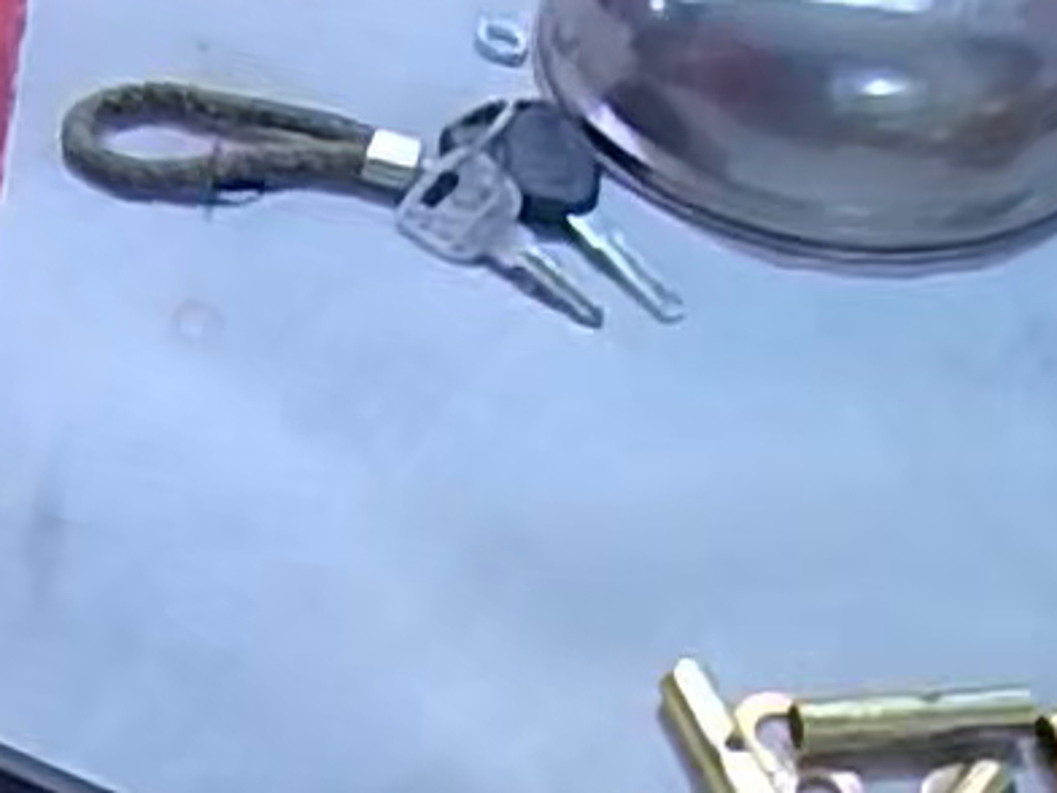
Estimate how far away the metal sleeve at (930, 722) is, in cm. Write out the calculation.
Opposite edges: (790, 729), (1040, 713)
Real span ≈ 4.4 cm
Span in the image = √((1040 - 790)² + (729 - 713)²) = 251 px
Focal length ≈ 1800 px
Distance from the camera = focal length × real span / span in the image = 1800 × 4.4 / 251 = 31.6 cm
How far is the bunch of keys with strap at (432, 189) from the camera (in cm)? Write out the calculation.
Opposite edges: (59, 134), (683, 308)
Real span ≈ 14.4 cm
Span in the image = √((683 - 59)² + (308 - 134)²) = 648 px
Distance from the camera = focal length × real span / span in the image = 1800 × 14.4 / 648 = 40.0 cm
